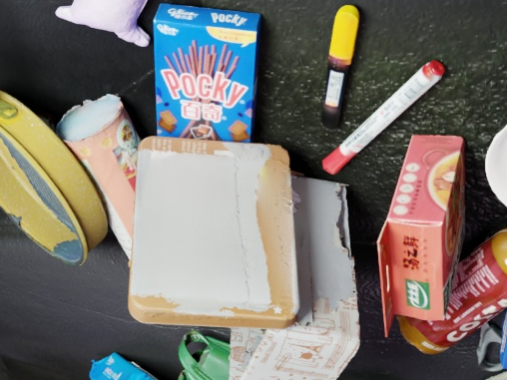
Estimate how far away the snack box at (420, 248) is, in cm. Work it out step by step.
Edges: (432, 135), (410, 318)
Actual span ≈ 14.8 cm
Span in pixels = √((432 - 410)² + (318 - 135)²) = 184 px
Focal length ≈ 920 px
Distance from the camera = focal length × actual span / span in pixels = 920 × 14.8 / 184 = 74.0 cm
